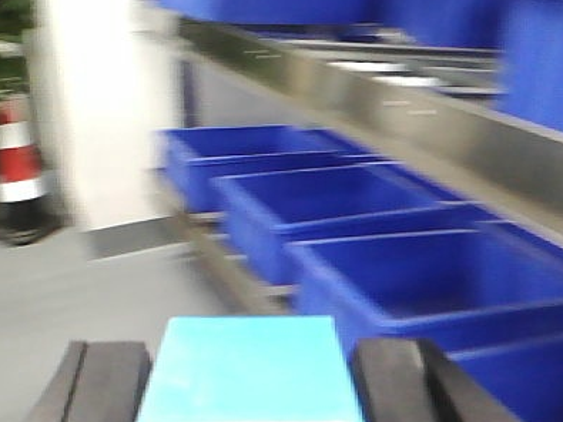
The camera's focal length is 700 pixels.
- I wonder if the blue block @ column 244, row 381 is further away from the camera than the spot at pixel column 518, row 240.
- nope
- Which is closer to the camera if you compare the spot at pixel column 127, row 365 and the spot at pixel column 119, row 170? Reply in plain English.
- Closer: the spot at pixel column 127, row 365
- What depth does the camera see the spot at pixel column 3, row 64 at (m)? Reply in plain English.
- It's 2.38 metres away.
- Would you say the spot at pixel column 127, row 144 lies more than 4 metres from where the camera is?
- nope
- Roughly how much farther back than the spot at pixel column 529, row 207 is the spot at pixel column 17, row 298 (m)? Reply in plain English.
- About 1.43 metres further away.
